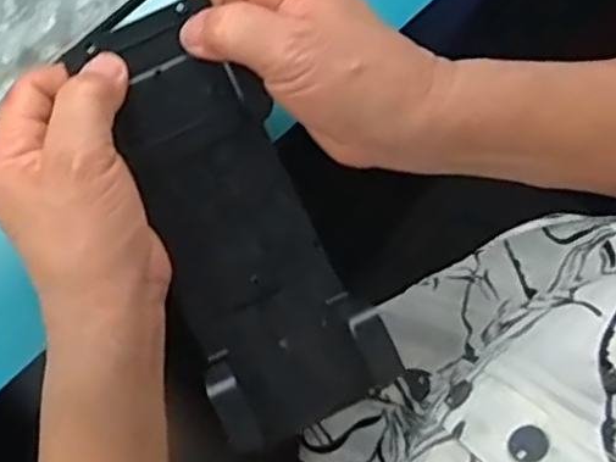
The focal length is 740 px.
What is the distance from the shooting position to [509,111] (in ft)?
1.051

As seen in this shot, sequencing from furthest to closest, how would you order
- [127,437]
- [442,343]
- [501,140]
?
[442,343] > [501,140] > [127,437]

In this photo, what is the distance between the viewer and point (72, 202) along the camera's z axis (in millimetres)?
273

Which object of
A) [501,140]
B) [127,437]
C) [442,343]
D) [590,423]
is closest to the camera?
[590,423]

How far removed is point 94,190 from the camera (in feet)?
0.897

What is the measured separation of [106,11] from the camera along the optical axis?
1.280ft

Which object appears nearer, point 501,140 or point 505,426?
point 505,426

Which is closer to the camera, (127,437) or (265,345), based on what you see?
(127,437)

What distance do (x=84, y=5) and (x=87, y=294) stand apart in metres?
0.191

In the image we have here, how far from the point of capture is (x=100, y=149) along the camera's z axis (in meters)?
0.276

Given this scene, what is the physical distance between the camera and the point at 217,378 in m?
0.325

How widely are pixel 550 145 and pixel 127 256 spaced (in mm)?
185

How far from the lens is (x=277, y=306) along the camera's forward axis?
338mm

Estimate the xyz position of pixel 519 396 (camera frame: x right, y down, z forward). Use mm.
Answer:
(70, 56, 285)

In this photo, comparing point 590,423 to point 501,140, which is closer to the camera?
point 590,423

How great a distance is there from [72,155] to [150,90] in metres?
0.060

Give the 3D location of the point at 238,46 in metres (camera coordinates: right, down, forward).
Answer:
(-0.028, -0.075, 0.292)

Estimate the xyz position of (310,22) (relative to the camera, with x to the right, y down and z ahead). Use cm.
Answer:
(0.0, -8.4, 29.4)

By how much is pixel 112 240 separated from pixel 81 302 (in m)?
0.027

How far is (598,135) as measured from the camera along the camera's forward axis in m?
0.341

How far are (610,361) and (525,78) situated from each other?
0.118 m

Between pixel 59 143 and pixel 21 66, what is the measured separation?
0.131 m

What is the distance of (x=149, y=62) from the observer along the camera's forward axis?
313 millimetres
